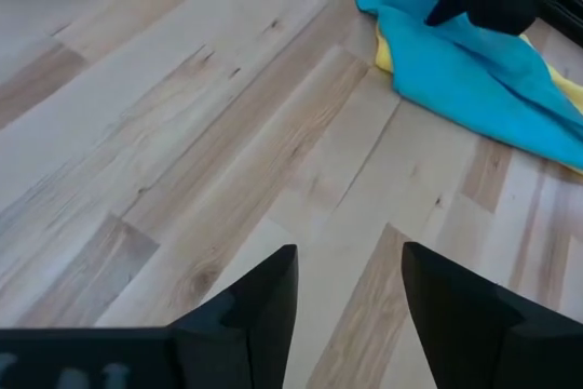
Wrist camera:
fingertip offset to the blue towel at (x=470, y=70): Right by 6 inches; up by 2 inches; forward by 12 inches
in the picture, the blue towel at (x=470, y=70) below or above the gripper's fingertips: Above
